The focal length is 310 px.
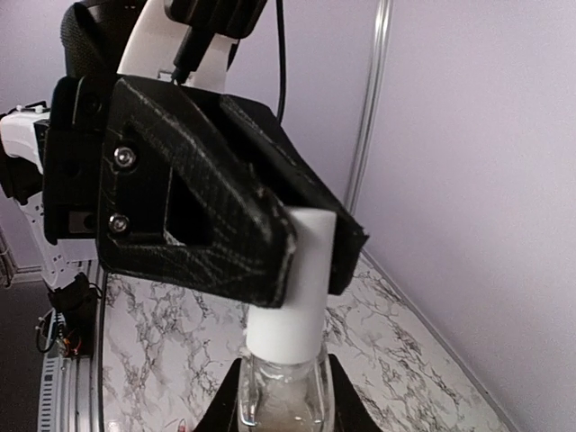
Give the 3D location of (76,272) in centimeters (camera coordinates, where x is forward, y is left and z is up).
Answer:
(48.2, 37.5, -10.9)

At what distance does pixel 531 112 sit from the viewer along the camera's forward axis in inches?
15.79

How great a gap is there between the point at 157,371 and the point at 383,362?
1.472ft

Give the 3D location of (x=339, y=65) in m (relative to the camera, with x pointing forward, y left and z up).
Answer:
(0.731, -0.155, 0.382)

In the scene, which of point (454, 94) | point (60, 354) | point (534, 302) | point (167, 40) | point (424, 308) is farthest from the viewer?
point (424, 308)

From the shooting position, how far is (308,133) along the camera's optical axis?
31.28 inches

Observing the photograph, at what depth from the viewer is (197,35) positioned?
0.105 m

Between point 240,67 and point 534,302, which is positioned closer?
point 534,302

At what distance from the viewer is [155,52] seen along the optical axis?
0.113 metres

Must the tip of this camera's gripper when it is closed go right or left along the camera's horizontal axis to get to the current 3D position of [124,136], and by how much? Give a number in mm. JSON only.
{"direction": "left", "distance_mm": 47}

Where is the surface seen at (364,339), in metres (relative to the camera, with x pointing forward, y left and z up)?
(0.614, -0.183, -0.273)

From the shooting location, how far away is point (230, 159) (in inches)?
2.48

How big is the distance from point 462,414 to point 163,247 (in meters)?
0.658

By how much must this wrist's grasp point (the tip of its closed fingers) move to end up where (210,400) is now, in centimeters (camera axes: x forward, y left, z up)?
(37.1, 12.3, -27.6)

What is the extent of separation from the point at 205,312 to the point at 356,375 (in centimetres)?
34.6

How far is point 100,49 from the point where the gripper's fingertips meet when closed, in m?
0.177

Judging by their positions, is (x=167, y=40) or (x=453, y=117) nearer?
(x=167, y=40)

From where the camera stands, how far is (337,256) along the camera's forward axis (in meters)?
0.061

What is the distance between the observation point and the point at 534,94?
1.274ft

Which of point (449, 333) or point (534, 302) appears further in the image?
point (449, 333)

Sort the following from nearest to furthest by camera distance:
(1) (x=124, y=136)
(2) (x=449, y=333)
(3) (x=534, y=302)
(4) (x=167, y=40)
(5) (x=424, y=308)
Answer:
(1) (x=124, y=136), (4) (x=167, y=40), (3) (x=534, y=302), (2) (x=449, y=333), (5) (x=424, y=308)

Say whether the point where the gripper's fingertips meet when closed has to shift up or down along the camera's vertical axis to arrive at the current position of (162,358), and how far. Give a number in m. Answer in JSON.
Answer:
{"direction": "down", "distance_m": 0.229}

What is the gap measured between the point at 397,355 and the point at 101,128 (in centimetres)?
66.8

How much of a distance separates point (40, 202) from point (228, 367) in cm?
43.6

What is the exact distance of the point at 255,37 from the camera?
0.615 meters

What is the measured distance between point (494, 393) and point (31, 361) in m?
0.969

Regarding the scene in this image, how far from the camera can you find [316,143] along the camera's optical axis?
818mm
